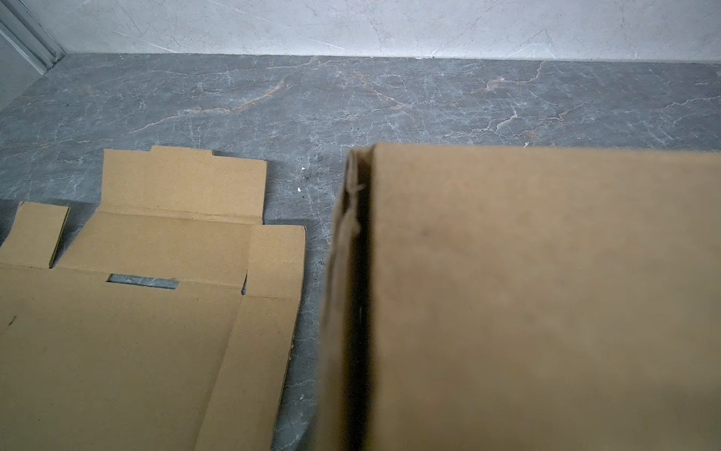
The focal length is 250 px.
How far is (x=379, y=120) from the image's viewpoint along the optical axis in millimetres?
283

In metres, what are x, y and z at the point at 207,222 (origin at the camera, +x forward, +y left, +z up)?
(0.219, 0.132, -0.007)

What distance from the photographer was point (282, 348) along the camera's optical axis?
0.547ft

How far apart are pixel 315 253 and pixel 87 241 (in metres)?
0.194

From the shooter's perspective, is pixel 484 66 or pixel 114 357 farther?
pixel 484 66

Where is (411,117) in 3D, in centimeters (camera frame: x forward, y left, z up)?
(28.4, -5.8, 10.1)

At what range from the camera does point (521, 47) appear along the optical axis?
0.357 m

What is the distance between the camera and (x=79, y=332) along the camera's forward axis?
0.177m

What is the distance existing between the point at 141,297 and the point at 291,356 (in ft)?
0.404

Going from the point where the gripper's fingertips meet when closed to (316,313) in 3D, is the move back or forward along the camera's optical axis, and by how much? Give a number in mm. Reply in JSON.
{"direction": "forward", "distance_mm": 87}

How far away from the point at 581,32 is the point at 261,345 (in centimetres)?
50.9

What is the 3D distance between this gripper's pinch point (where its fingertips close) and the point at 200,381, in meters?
0.130

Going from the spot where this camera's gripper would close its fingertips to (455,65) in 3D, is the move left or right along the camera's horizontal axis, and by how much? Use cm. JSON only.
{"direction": "right", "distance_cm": 12.6}

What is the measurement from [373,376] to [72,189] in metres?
0.331

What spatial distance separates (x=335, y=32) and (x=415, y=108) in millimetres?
174

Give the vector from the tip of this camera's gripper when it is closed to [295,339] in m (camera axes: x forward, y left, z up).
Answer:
(0.078, 0.043, -0.029)

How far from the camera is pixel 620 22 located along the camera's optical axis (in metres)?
0.329

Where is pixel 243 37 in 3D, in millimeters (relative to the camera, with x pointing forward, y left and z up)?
(372, 172, 242)

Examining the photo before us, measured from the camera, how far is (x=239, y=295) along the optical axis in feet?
0.616

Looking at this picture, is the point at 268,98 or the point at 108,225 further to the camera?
the point at 268,98

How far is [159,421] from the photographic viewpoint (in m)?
0.151

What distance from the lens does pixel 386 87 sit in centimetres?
31.3

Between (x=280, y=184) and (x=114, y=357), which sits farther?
(x=280, y=184)

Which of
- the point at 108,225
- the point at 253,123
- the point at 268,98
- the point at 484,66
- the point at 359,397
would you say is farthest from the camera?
the point at 484,66

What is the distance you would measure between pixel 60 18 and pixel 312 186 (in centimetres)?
48.6

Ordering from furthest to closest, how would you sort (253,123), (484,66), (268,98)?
(484,66) → (268,98) → (253,123)

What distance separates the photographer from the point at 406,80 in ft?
1.045
